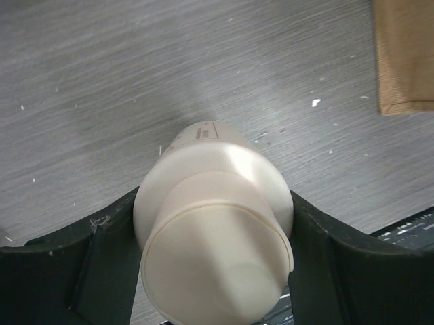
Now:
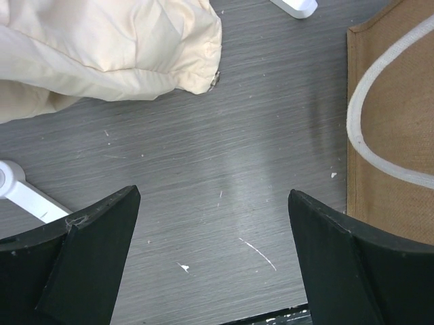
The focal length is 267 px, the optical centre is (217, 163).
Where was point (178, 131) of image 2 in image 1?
[73, 59]
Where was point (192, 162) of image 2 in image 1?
[108, 109]
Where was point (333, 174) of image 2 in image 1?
[315, 101]
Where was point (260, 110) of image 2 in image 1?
[203, 12]
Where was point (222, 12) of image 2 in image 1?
out of view
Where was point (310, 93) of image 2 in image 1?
out of view
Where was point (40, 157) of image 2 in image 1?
out of view
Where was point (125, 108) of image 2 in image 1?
out of view
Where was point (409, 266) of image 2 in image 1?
on the gripper
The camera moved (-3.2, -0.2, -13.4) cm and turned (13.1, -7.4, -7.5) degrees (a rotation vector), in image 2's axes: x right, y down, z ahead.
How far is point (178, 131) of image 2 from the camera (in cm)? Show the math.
Match in image 1: (73, 59)
Lens distortion: small
Without the rotation = (73, 59) rotated by (-13.1, 7.4, 7.5) degrees = (131, 115)
Shift in x = 131 - 178 = -47 px
Pixels from centre = 131 - 217 = -86 px
Depth = (focal length * move right - pixels from centre * move ahead) / shift = (267 * (-3.2) - (-86) * (-13.4)) / (-47) = (-854.4 - 1152.4) / (-47) = -2006.8 / (-47) = 42.7 cm
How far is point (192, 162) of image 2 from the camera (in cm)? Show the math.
Match in image 1: (108, 109)
Lens distortion: small
Without the rotation = (108, 109) rotated by (-13.1, 7.4, 7.5) degrees = (152, 161)
Shift in x = 152 - 192 = -40 px
Pixels from centre = 152 - 217 = -65 px
Depth = (focal length * move right - pixels from centre * move ahead) / shift = (267 * (-3.2) - (-65) * (-13.4)) / (-40) = (-854.4 - 871) / (-40) = -1725.4 / (-40) = 43.1 cm
